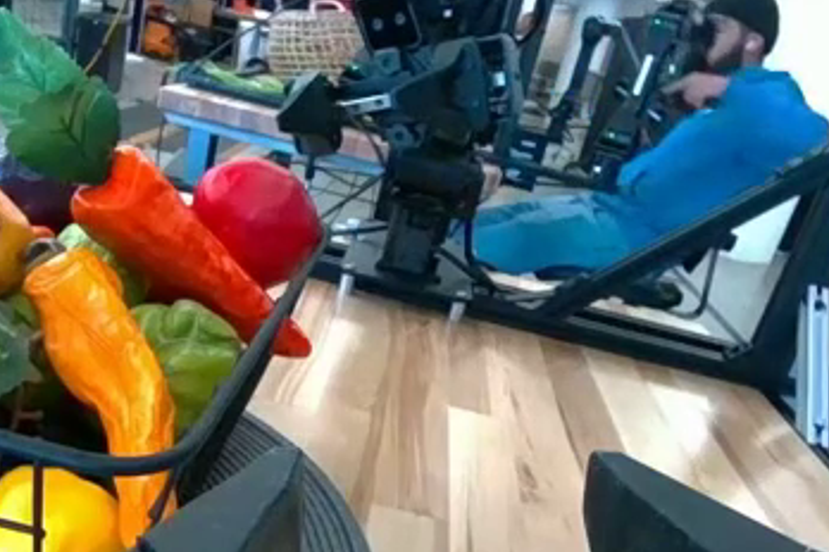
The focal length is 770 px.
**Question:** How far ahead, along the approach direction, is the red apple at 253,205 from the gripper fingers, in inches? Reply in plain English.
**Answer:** The red apple at 253,205 lies ahead of the gripper tips, along the gripper axis, by 10.9 in.

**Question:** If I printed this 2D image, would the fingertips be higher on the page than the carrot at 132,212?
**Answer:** No.

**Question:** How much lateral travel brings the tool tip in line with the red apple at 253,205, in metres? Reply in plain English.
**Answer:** The side-to-side move that centers the gripper on the red apple at 253,205 is 0.076 m to the left.

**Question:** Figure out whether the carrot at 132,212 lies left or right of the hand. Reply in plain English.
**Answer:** The carrot at 132,212 lies to the gripper's left.

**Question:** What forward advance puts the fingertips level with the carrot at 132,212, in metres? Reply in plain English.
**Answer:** Measured along the approach axis, the fingertips are short of the carrot at 132,212 by 0.209 m.

